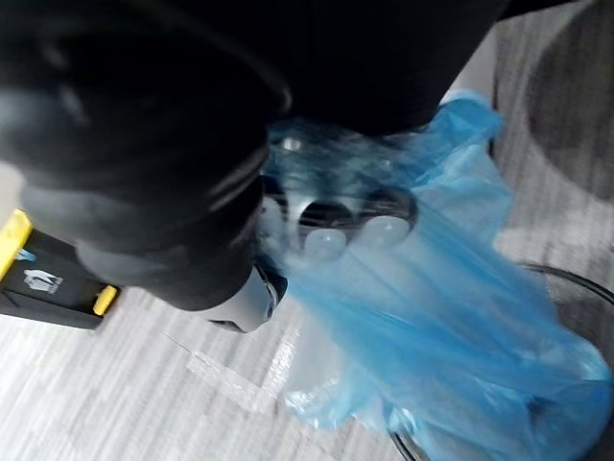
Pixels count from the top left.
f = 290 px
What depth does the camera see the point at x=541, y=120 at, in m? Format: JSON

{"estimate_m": 0.525}

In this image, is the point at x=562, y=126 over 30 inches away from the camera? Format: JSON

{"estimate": false}

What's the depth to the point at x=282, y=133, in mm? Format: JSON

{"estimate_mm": 69}

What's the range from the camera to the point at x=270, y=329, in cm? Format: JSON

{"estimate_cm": 68.5}

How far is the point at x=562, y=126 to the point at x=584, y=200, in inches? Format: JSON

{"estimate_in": 6.0}

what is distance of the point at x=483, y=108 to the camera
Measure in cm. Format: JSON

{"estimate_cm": 11.5}

